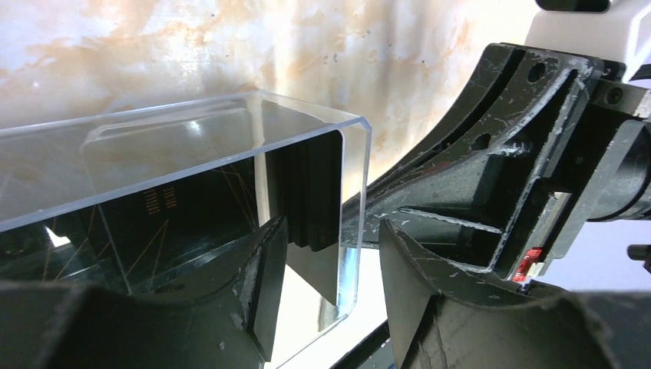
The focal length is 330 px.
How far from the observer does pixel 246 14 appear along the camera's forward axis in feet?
0.44

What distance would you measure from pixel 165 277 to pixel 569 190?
177 mm

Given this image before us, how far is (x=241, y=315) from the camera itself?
0.243 ft

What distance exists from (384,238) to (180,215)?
0.08 metres

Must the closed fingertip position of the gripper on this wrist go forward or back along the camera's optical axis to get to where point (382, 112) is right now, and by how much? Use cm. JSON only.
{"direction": "forward", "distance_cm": 7.2}

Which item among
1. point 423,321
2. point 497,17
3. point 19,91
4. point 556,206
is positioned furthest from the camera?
point 497,17

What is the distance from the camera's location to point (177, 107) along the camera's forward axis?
12.9 centimetres

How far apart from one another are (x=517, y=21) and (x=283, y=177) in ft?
0.99

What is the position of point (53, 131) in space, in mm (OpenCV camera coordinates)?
(-88, -17, 104)

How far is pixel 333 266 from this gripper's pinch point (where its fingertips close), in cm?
2.0

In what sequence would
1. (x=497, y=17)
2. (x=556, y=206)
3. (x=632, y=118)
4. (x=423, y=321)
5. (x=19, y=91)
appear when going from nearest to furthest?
(x=423, y=321) → (x=19, y=91) → (x=632, y=118) → (x=556, y=206) → (x=497, y=17)

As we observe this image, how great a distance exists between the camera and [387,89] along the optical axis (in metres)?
0.22

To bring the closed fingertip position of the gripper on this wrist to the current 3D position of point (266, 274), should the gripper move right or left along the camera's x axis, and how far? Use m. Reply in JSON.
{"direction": "left", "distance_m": 0.019}

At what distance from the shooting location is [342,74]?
18.4 centimetres

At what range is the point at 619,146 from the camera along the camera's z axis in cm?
12.5

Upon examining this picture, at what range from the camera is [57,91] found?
102mm

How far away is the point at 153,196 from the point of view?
127 millimetres

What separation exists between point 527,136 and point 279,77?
113 millimetres

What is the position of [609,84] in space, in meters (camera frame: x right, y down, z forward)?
(0.102, -0.037, 0.120)

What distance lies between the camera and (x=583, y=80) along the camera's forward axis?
12.2cm

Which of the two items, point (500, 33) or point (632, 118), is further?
point (500, 33)

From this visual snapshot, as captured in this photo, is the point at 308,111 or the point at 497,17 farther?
the point at 497,17

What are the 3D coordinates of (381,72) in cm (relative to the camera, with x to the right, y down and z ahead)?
(3.1, -7.0, 20.6)

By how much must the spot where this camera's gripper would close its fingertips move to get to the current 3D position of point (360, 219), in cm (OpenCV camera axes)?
(1.4, -0.3, 0.4)

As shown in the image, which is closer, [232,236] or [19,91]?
[19,91]

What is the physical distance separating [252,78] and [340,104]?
60mm
